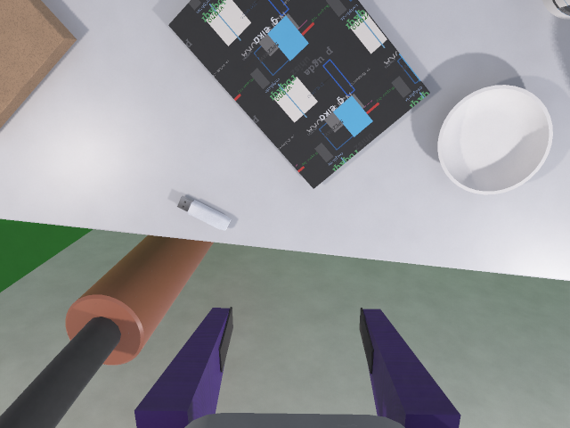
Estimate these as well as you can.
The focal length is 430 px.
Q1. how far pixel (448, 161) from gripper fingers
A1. ~25.8 centimetres.

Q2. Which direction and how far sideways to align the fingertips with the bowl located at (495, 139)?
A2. Right: 17.5 centimetres.

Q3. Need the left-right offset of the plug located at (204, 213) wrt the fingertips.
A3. Left: 9.0 centimetres.

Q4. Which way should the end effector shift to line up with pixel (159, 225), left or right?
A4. Left.

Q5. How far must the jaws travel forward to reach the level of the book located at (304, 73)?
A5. ~23.1 centimetres.

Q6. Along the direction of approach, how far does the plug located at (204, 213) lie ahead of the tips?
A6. ~23.9 centimetres.

